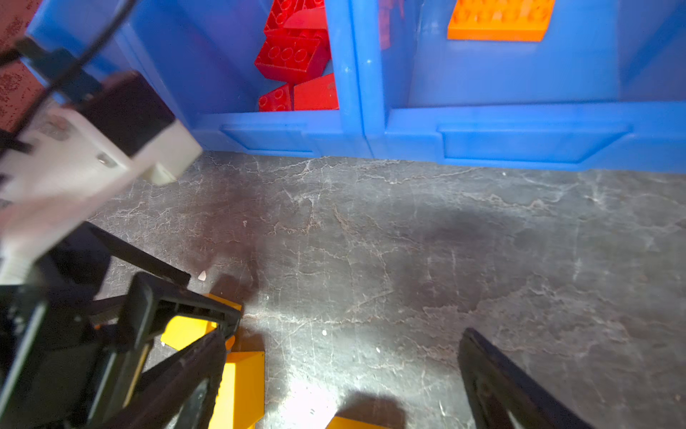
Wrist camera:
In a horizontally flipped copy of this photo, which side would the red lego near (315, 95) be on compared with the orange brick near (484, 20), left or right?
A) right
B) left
A)
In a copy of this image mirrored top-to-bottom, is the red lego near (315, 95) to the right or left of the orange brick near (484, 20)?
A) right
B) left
B)
